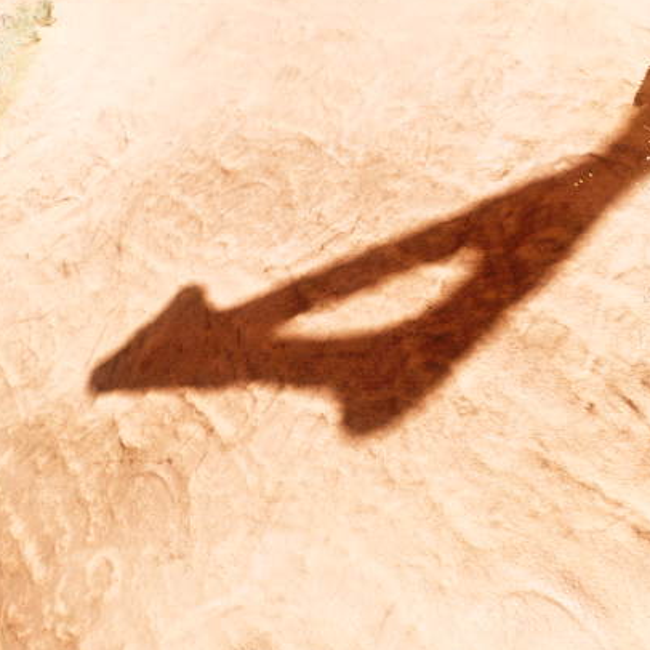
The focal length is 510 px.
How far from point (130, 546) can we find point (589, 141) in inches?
87.7

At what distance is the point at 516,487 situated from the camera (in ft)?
4.87

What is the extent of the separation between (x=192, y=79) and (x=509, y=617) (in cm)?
313

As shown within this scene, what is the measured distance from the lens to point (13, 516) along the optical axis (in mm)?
2224

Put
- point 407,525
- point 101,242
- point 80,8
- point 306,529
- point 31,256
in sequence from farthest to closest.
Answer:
point 80,8, point 31,256, point 101,242, point 306,529, point 407,525

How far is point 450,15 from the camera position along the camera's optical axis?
7.74ft

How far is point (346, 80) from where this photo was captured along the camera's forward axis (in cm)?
246

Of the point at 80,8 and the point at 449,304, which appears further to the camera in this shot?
the point at 80,8

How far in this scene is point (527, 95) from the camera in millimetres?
2005

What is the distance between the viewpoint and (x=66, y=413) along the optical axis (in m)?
2.36

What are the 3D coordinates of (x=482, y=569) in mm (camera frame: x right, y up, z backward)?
(425, -662, -1439)

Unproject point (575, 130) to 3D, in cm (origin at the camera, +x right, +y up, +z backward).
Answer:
(89, 70, -186)

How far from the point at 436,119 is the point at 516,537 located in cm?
161

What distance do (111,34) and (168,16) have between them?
2.05ft

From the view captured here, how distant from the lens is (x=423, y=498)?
1570 millimetres

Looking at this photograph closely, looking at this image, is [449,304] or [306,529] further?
[449,304]

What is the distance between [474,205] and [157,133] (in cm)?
204

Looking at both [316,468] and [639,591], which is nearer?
[639,591]

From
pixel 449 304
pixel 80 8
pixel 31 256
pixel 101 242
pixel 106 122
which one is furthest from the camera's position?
pixel 80 8

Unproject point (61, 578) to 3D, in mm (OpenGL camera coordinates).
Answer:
(-1049, -1006, -2008)

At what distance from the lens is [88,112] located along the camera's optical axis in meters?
3.49

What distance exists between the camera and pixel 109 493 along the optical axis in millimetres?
2067

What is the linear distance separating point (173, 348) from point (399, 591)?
1.33 m
